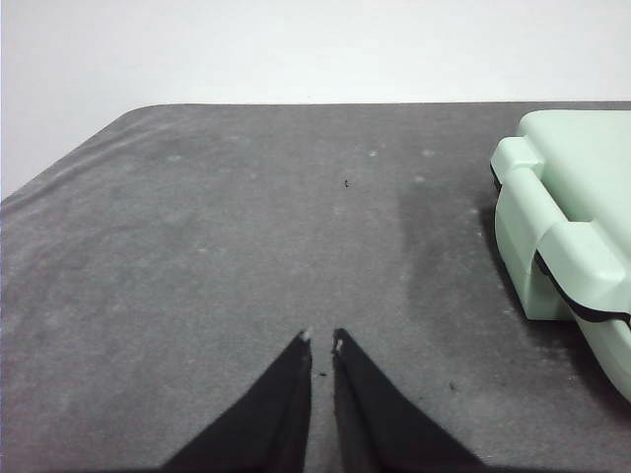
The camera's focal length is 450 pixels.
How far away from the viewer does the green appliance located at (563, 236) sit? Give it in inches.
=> About 9.1 in from the camera.
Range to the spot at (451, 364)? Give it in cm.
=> Somewhere near 26.3 cm.
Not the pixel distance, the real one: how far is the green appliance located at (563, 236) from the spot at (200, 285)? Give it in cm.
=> Roughly 23.9 cm in a straight line.
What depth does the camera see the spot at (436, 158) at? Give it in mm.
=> Its depth is about 510 mm.
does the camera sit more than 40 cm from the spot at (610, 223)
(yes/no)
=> no
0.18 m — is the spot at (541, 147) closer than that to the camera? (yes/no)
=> no
